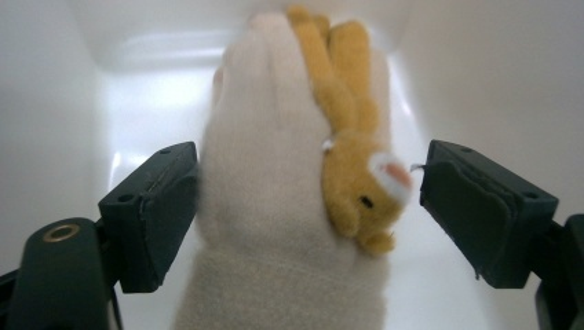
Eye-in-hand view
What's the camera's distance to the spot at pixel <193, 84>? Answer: 175 millimetres
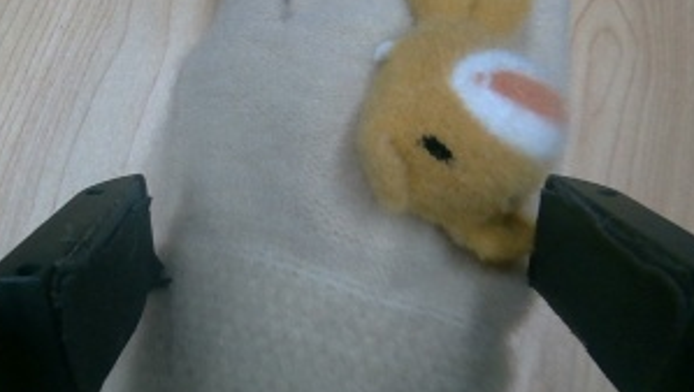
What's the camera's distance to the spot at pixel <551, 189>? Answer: 97 millimetres
